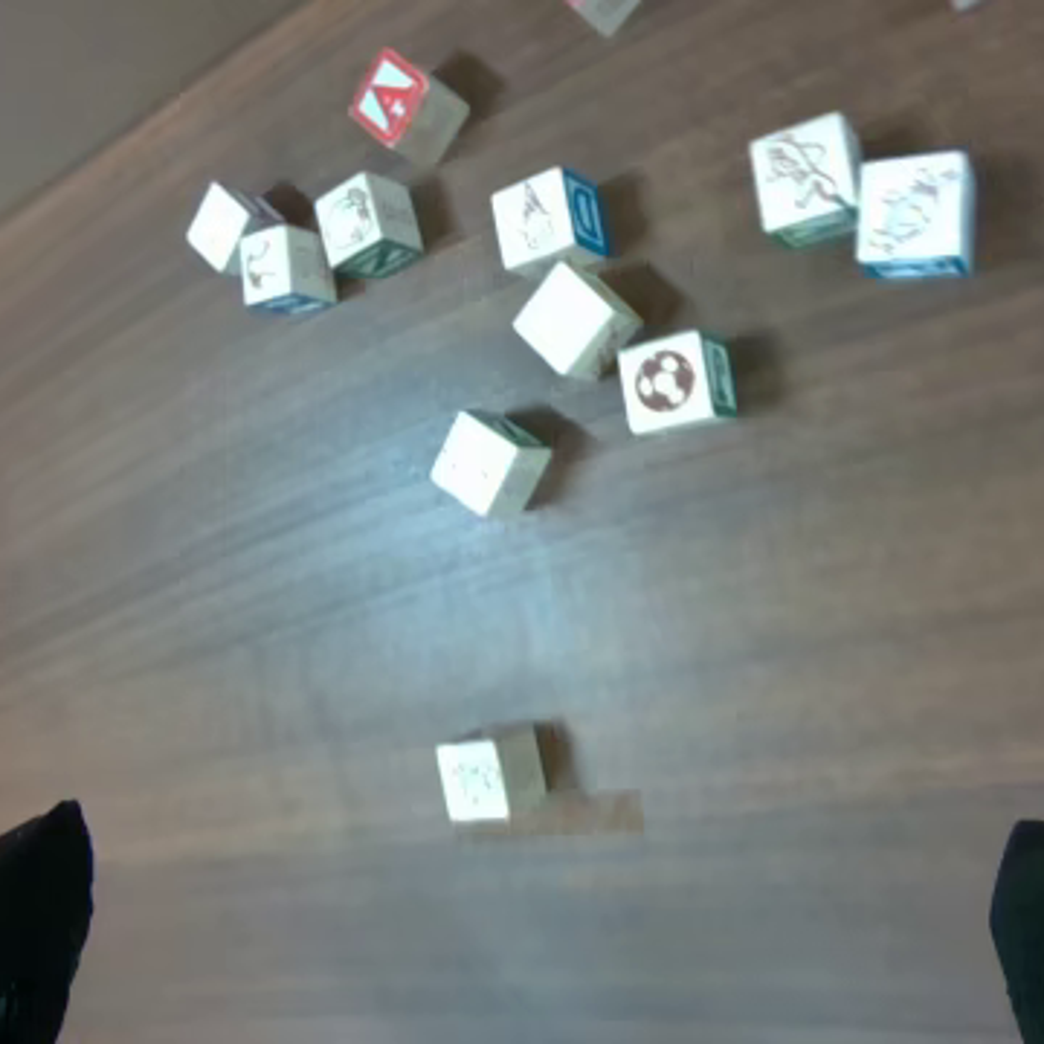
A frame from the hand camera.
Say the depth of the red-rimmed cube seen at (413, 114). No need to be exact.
14 inches
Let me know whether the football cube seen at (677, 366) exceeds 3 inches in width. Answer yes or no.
No
